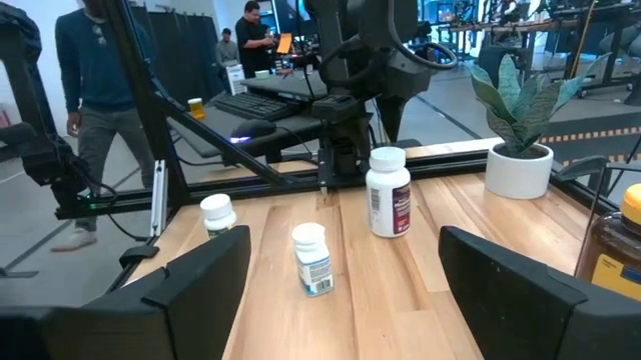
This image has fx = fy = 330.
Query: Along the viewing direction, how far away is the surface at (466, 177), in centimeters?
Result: ~65.1 cm
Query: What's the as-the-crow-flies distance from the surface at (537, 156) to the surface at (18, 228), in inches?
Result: ~133.7 in
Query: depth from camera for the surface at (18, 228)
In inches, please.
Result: ~99.4 in
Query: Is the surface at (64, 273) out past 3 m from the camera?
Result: No
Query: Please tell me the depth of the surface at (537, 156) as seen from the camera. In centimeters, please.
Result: ~55.5 cm
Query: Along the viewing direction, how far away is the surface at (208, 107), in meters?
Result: ~1.294 m
